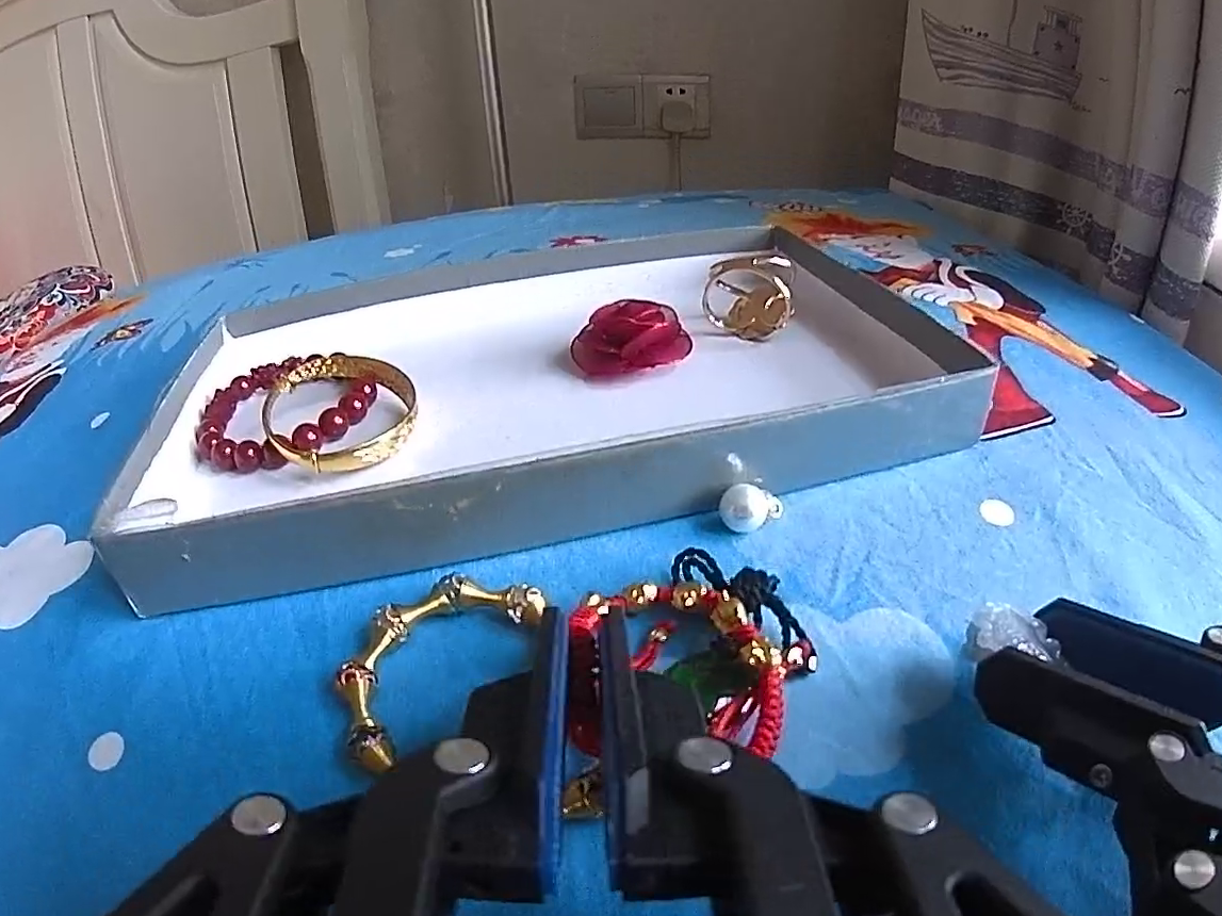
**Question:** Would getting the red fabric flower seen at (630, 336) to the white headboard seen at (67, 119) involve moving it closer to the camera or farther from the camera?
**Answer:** farther

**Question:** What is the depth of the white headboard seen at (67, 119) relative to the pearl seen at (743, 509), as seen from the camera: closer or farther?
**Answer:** farther

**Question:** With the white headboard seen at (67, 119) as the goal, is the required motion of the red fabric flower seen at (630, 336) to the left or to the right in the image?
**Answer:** left

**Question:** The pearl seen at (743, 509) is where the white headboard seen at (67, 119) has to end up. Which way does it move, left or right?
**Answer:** right

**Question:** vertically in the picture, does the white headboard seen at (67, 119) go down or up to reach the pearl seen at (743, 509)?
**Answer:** down

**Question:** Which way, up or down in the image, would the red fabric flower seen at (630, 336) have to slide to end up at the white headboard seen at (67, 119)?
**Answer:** up

